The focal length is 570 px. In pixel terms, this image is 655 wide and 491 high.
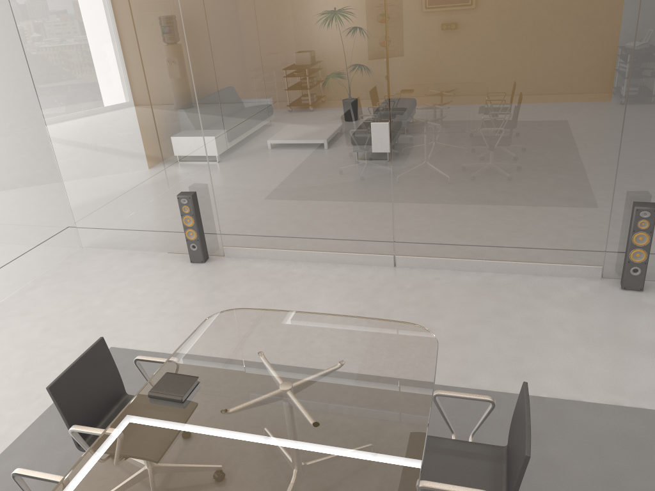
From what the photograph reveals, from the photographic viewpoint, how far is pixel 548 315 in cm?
425

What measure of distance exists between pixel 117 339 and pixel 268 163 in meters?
1.95

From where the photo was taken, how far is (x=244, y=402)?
8.40 feet

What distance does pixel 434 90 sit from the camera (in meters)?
4.39

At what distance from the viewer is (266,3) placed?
4458 millimetres

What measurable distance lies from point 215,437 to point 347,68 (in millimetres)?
3131

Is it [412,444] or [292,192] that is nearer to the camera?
[412,444]

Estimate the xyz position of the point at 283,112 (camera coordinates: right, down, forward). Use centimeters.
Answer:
(-38, -113, 481)

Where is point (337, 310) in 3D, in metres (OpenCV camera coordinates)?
(0.08, 0.52, 4.56)

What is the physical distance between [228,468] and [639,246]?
355cm

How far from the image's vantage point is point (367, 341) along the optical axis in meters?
2.90

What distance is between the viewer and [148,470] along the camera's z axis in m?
2.24

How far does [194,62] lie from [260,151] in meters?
0.92

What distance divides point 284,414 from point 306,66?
3.04 m

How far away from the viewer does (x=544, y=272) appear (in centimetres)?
477

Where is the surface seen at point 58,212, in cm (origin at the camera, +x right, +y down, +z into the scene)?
(-275, -34, 580)

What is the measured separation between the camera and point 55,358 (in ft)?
14.1

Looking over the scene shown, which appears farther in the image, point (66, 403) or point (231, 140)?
point (231, 140)

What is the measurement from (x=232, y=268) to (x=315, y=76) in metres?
1.95

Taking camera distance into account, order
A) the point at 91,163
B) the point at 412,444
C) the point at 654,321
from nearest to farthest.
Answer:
1. the point at 412,444
2. the point at 654,321
3. the point at 91,163

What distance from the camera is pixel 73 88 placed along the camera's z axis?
209 inches

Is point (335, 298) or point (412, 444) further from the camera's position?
point (335, 298)

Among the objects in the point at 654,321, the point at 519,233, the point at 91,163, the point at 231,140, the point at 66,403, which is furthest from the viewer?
the point at 91,163
